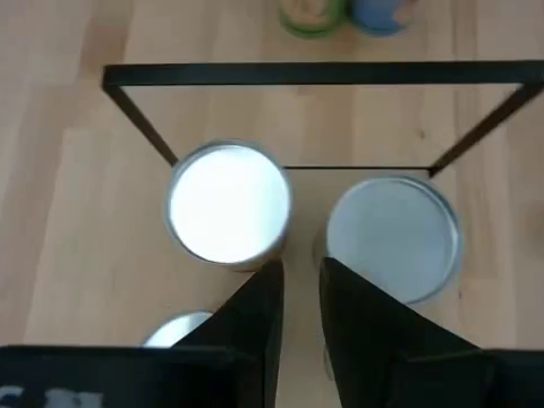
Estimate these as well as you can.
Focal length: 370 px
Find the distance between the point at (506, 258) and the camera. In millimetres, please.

Approximately 318 millimetres.

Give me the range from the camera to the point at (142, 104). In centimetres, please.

Its depth is about 36 centimetres.

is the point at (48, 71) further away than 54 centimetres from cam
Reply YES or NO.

NO

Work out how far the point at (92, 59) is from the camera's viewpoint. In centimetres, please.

The camera is 38 centimetres from the point at (92, 59).

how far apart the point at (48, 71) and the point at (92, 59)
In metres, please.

Straight line: 0.05 metres.

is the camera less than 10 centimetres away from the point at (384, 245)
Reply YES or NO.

NO

